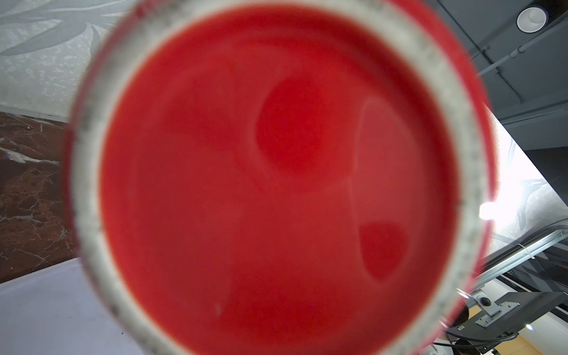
deeper of the point at (275, 308) and the point at (503, 199) ... point at (503, 199)
more distant of the point at (83, 254) / the point at (64, 295) ... point at (64, 295)
distance from the point at (64, 295) to the point at (268, 318) (millimeters) ... 411
the point at (275, 308)–the point at (503, 199) distance (millimeters) ... 920
proximity winner the point at (477, 206) vs the point at (77, 25) ... point at (477, 206)
camera-to-point at (268, 318) distance (millimeters) ... 69
distance between the point at (77, 25) and the point at (83, 254) (millimeters) ... 559
